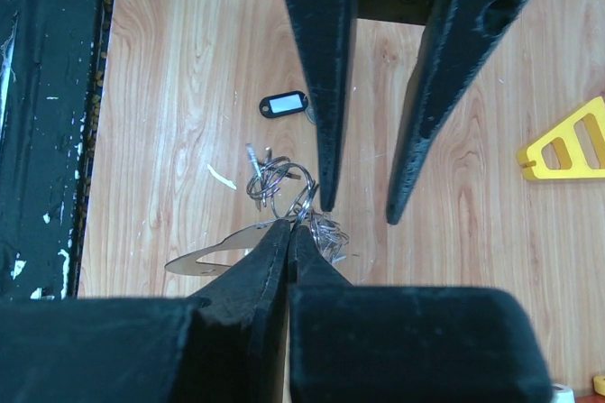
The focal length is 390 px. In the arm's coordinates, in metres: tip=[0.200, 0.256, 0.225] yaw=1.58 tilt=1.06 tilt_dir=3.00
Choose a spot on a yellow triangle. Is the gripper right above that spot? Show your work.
Yellow triangle: pixel (592, 114)
Going straight down, the gripper lands at: (245, 241)
Gap right in the image ≈ 0.384 m
Gap up in the image ≈ 0.140 m
Image right, in the arm's axes = (cos(yaw), sin(yaw)) = (cos(1.58), sin(1.58)) = (-0.009, 1.000)
Image up, in the arm's axes = (-sin(yaw), cos(yaw)) = (-1.000, -0.009)
Move = gap right · image right + gap up · image up = 0.384 · (-0.009, 1.000) + 0.140 · (-1.000, -0.009) = (-0.143, 0.383) m
New position = tip + move = (0.200, 0.256) + (-0.143, 0.383) = (0.057, 0.639) m
Length of the move = √((-0.143)² + 0.383²) = 0.409 m
Lined up (within 0.02 m)? 0.409 ≥ 0.02, so no
